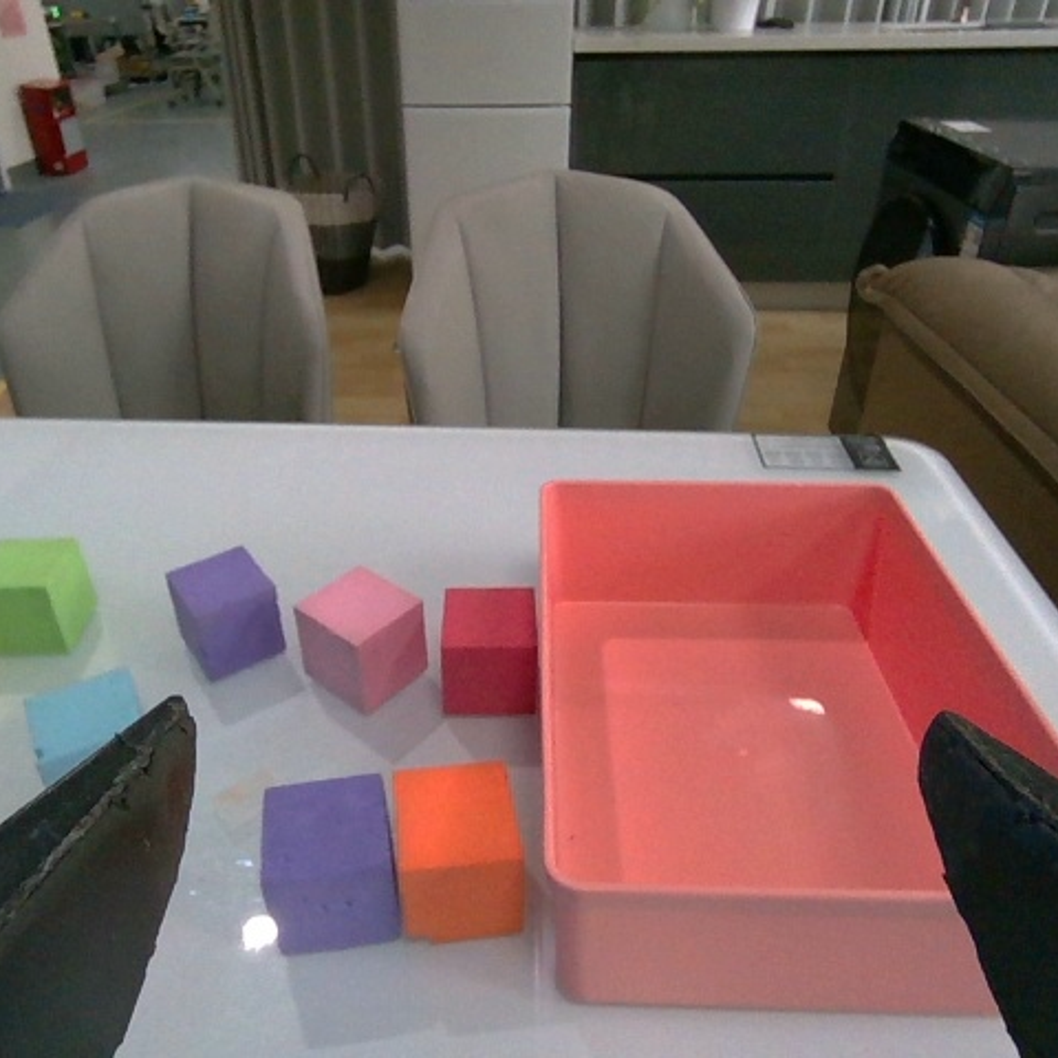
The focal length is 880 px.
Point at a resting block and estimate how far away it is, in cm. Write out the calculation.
Pixel: (325, 847)
Edge pixels: (317, 780), (337, 949)
Span in pixels = √((337 − 317)² + (949 − 780)²) = 170 px
True span ≈ 8.3 cm
Depth = focal length × true span ÷ span in pixels = 880 × 8.3 ÷ 170 = 43.0 cm
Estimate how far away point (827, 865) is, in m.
0.476
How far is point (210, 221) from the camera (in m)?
1.138
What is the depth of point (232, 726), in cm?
57.3
